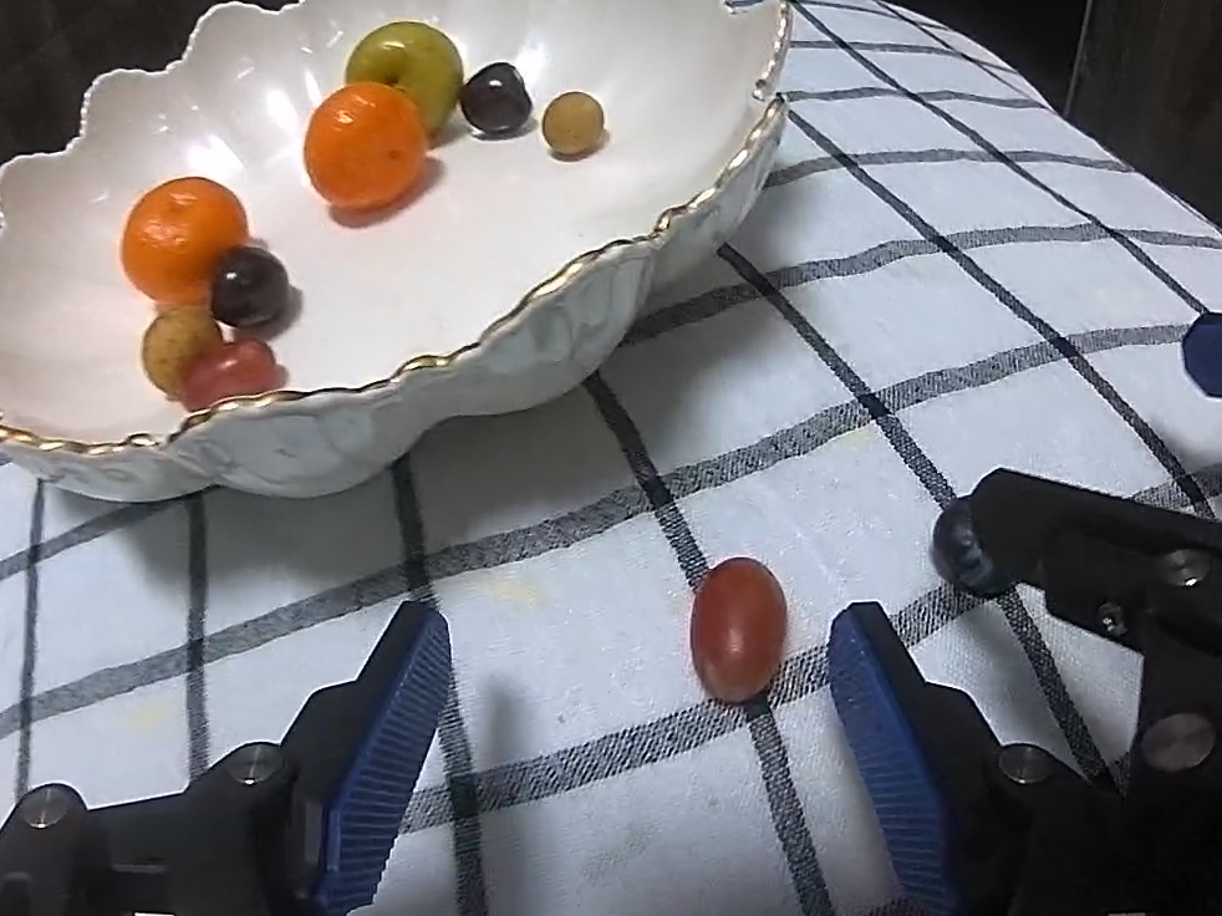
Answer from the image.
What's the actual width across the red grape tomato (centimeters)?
1.9 centimeters
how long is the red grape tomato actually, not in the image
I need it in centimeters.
2.9 centimeters
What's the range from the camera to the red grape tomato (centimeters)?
13.8 centimeters
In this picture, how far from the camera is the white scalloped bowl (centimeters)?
12.6 centimeters
